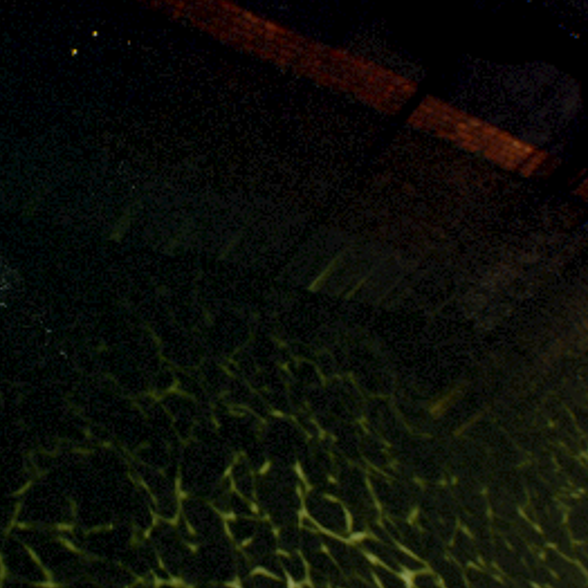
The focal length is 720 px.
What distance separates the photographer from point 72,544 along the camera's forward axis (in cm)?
706

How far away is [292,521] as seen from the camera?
31.7 ft

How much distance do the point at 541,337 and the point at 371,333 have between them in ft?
8.44

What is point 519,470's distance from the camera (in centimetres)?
1422

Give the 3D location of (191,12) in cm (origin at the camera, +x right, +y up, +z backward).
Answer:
(-117, 309, -792)

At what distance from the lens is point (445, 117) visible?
10.6 metres

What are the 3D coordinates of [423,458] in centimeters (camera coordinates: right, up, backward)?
(195, -272, -1248)

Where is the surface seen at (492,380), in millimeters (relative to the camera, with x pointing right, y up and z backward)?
(3016, -1423, -12646)

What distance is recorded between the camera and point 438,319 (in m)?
14.6

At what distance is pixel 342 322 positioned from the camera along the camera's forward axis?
1270 cm

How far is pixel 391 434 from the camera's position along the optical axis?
12207 mm

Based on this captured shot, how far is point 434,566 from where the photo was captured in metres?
10.6

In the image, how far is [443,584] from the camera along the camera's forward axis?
34.2 feet

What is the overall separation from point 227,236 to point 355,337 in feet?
10.6
